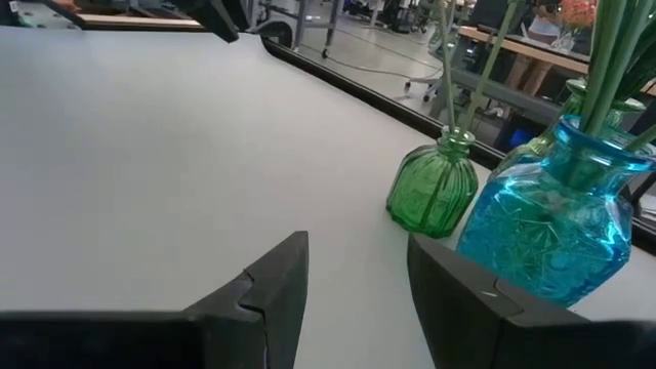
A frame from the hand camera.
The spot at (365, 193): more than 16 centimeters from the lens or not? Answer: yes
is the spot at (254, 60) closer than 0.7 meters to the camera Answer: yes
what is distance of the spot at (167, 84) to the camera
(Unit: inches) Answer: roughly 15.2 inches
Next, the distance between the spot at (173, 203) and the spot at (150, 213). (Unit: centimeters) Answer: roughly 1.7 centimeters
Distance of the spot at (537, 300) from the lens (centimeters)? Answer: roughly 6.4 centimeters
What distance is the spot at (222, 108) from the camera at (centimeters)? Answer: roughly 37.2 centimeters
